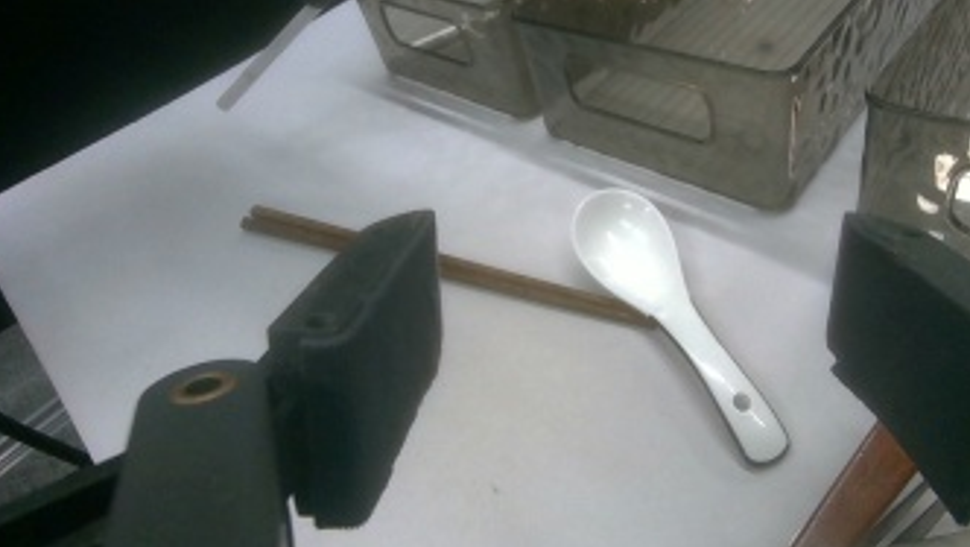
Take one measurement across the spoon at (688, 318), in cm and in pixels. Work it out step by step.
Actual span: about 12.8 cm
Edges: (587, 198), (785, 433)
Apparent span = sqrt((785 - 587)^2 + (433 - 198)^2) = 307 px
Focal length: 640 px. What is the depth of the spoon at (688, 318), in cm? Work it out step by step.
Depth = focal length * actual span / apparent span = 640 * 12.8 / 307 = 26.7 cm
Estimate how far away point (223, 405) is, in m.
0.061
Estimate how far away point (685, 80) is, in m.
0.269
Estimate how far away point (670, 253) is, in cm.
27.4
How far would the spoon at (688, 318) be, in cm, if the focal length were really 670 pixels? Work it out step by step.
Depth = focal length * actual span / apparent span = 670 * 12.8 / 307 = 27.9 cm
